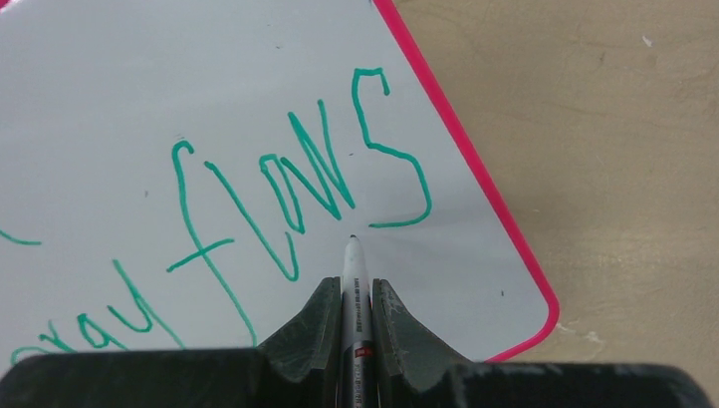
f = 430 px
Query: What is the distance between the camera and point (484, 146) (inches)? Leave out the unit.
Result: 11.4
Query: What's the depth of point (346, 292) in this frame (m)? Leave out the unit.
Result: 0.129
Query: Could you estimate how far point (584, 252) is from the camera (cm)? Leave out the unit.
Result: 26.4
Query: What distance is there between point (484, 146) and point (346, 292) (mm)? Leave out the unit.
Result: 193
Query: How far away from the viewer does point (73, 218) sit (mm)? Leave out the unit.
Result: 204
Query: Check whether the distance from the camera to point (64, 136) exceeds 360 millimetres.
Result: No.
